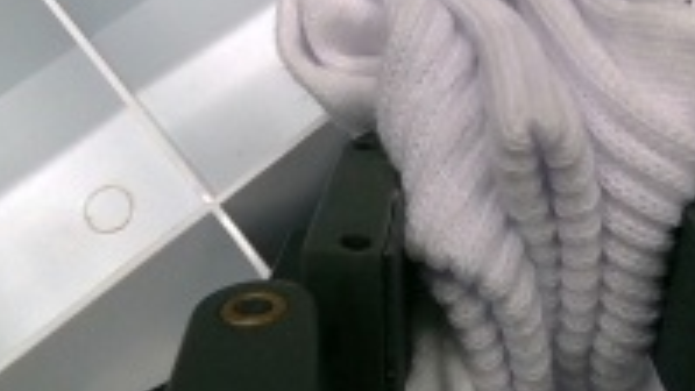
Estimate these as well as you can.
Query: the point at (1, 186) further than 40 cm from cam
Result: no
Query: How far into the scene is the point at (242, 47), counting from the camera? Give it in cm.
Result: approx. 18.3 cm
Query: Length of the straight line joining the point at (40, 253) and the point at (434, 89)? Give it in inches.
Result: approx. 4.5 in
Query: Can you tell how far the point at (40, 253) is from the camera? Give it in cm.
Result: approx. 17.2 cm
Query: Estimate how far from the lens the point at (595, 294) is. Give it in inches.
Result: approx. 3.6 in
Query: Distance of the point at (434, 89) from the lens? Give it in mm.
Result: approx. 90 mm
